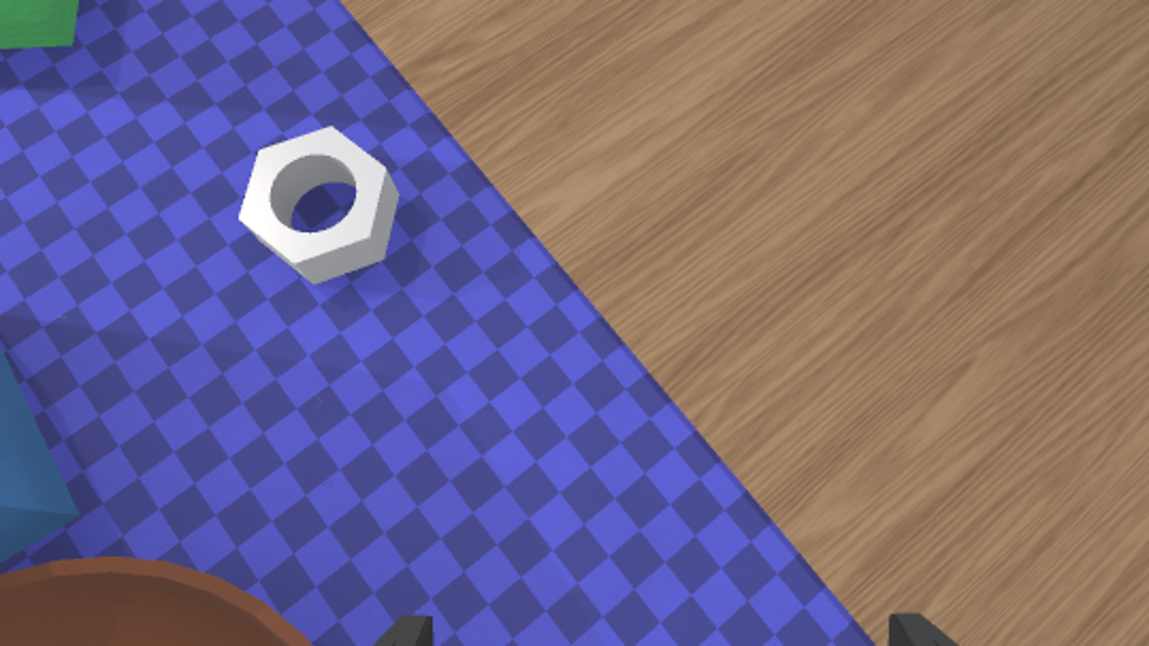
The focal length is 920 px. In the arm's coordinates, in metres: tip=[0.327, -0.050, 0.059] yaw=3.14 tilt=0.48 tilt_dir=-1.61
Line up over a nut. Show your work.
Nut: at (303, 173)
Where the gripper would land: (644, 624)
Gap right in the image ~ -0.086 m
Gap up in the image ~ 0.108 m
Image right, in the arm's axes = (cos(yaw), sin(yaw)) = (cos(3.14), sin(3.14)) = (-1.000, 0.002)
Image up, in the arm's axes = (-sin(yaw), cos(yaw)) = (-0.002, -1.000)
Move = gap right * image right + gap up * image up = -0.086 * (-1.000, 0.002) + 0.108 * (-0.002, -1.000) = (0.086, -0.108) m
Goal = tip + move = (0.327, -0.050) + (0.086, -0.108) = (0.413, -0.158) m
Length of the move = sqrt(0.086**2 + (-0.108)**2) = 0.138 m
Lined up to begin with (within 0.02 m)? 0.138 >= 0.02, so no
